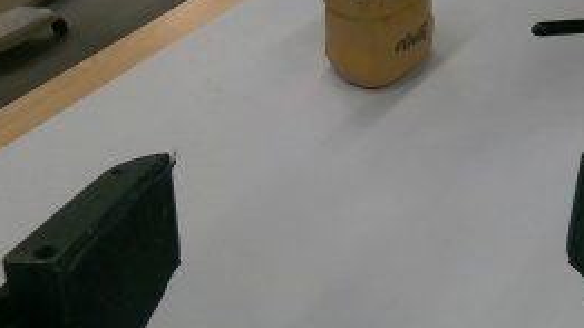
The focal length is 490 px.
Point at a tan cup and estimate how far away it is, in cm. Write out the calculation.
Position in the image: (380, 32)
Edge pixels: (327, 16), (431, 12)
Size in pixels = sqrt((431 - 327)^2 + (16 - 12)^2) = 104 px
Physical size ≈ 7.5 cm
Distance = focal length * physical size / size in pixels = 490 * 7.5 / 104 = 35.3 cm
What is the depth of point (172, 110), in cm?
39.1
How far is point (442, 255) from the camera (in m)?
0.265
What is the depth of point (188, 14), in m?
0.532
